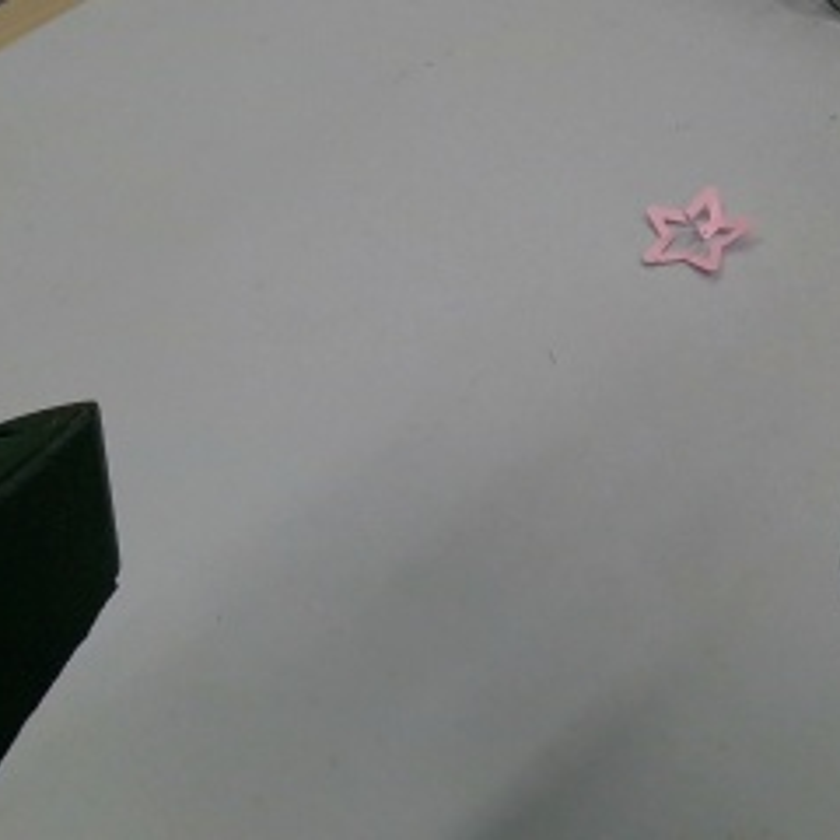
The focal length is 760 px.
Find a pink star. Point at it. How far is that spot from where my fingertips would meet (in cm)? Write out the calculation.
Where the fingertips would meet: at (491, 434), depth: about 11.2 cm
Pink star: at (719, 232), depth: about 21.4 cm
Forward = object depth - fingertip depth = 21.4 - 11.2 = 10.2 cm
Right of the fingertips: about 7.4 cm
Down from the fingertips: about -5.5 cm
Distance = sqrt(forward^2 + right^2 + down^2) = sqrt(10.2^2 + 7.4^2 + (-5.5)^2) = 13.7 cm
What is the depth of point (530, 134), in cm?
25.3
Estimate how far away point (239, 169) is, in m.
0.27
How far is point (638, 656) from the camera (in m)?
0.16
